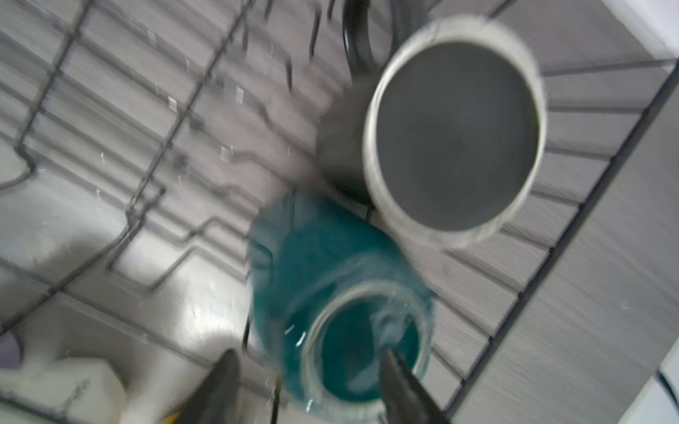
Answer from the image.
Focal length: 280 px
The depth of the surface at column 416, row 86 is 11 centimeters.
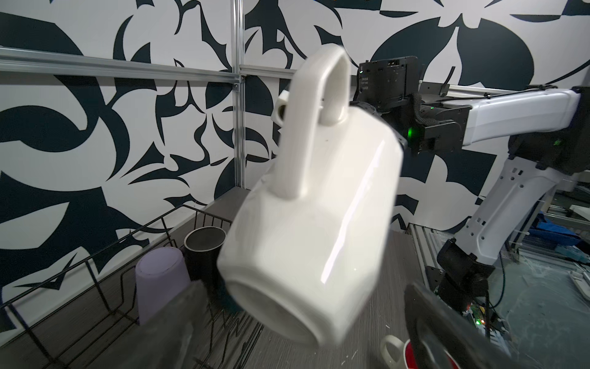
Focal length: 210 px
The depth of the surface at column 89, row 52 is 40 centimeters.
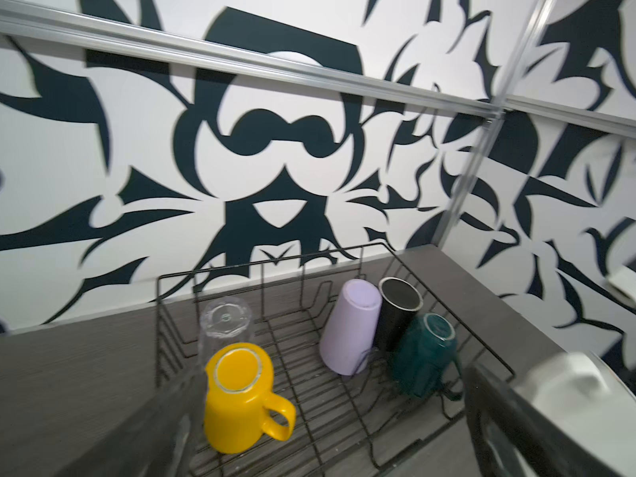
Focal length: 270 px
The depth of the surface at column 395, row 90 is 54 centimeters.
